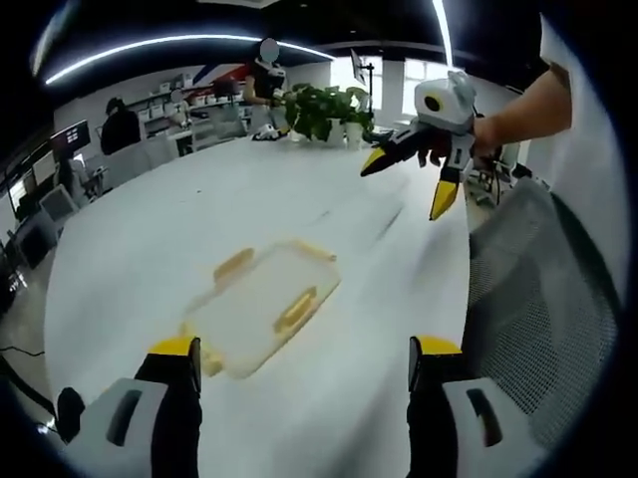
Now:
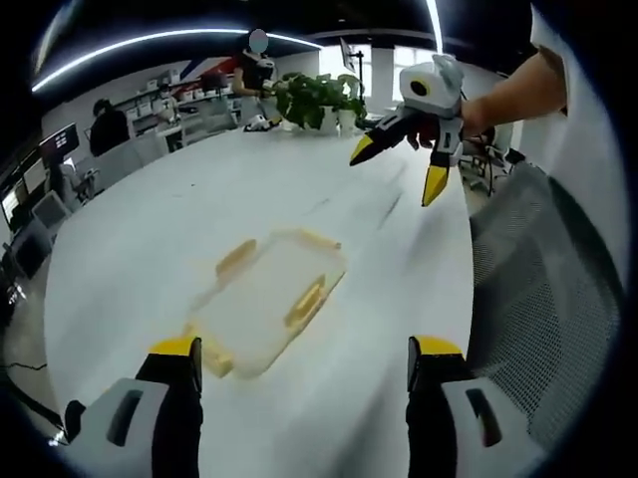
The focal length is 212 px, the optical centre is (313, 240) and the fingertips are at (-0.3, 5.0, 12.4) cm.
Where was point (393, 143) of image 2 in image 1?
[405, 157]
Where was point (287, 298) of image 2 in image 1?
[279, 305]
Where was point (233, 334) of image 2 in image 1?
[226, 336]
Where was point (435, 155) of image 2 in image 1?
[445, 171]
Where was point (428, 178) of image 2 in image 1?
[437, 193]
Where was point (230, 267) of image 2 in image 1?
[228, 273]
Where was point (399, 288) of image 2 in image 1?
[392, 301]
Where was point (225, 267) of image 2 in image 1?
[223, 273]
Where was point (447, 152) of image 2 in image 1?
[457, 168]
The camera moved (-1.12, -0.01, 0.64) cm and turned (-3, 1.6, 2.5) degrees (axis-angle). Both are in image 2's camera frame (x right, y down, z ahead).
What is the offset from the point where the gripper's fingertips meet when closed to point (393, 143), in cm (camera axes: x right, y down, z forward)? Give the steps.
In image 1: (405, 157)
Lens distortion: too large to triangulate
Depth ≈ 26.6 cm
Right of the camera ≈ 11.4 cm
Down from the camera ≈ -14.0 cm
Offset = (right, down, depth) - fingertips = (11.4, -14.0, 26.6) - (-0.3, 5.0, 12.4) = (11.7, -19.0, 14.2) cm
Between the fingers? no
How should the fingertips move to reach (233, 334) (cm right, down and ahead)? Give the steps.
In image 1: (226, 336)
Lens distortion: too large to triangulate
Depth ≈ 17.9 cm
Right of the camera ≈ -7.7 cm
Down from the camera ≈ 9.0 cm
Offset = (right, down, depth) - fingertips = (-7.7, 9.0, 17.9) - (-0.3, 5.0, 12.4) = (-7.4, 4.0, 5.5) cm
Between the fingers? no
